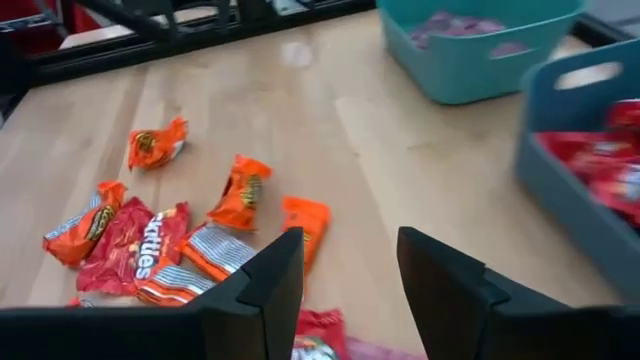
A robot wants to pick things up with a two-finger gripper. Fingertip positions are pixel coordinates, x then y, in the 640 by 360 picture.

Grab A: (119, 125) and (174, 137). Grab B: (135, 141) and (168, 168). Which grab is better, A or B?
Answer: B

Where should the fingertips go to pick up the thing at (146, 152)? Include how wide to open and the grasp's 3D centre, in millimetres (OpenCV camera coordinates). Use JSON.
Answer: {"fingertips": [[124, 145], [179, 167]], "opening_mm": 86, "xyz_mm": [-176, -27, 331]}

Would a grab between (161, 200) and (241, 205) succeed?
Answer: No

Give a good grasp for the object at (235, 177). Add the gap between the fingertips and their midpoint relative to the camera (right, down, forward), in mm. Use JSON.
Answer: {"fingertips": [[212, 199], [274, 203]], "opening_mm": 57, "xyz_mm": [-67, 16, 274]}

